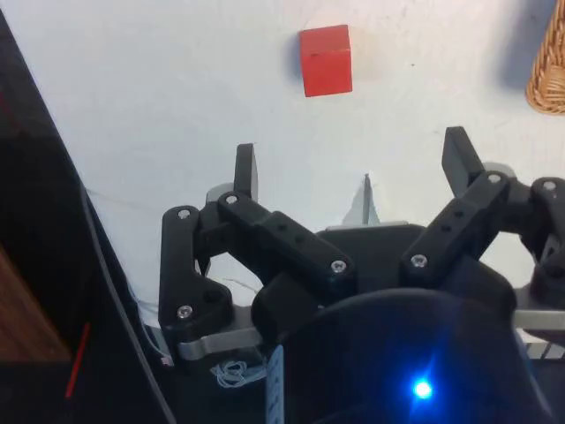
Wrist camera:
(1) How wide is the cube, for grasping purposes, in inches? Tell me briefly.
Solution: About 2.0 inches, judging by the image.
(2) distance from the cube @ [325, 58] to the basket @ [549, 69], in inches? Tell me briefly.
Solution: About 8.7 inches.
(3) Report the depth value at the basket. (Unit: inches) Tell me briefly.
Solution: Its depth is about 21.0 inches.
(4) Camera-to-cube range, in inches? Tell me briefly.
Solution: Close to 20.6 inches.
